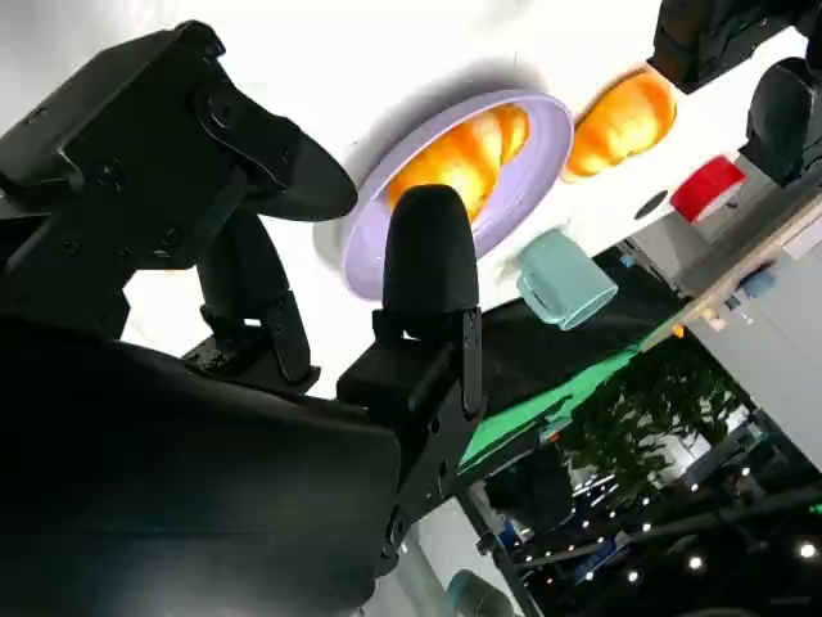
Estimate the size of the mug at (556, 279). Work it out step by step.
True size: about 10.4 cm
Edge pixels: (527, 248), (591, 315)
Apparent size = sqrt((591 - 527)^2 + (315 - 248)^2) = 93 px
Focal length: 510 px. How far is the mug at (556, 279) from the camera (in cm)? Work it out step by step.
Depth = focal length * true size / apparent size = 510 * 10.4 / 93 = 57.0 cm
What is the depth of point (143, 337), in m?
0.315
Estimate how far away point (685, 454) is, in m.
3.856
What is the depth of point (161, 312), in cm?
30.4
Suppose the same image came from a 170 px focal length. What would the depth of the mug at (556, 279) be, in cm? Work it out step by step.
Depth = focal length * true size / apparent size = 170 * 10.4 / 93 = 19.0 cm
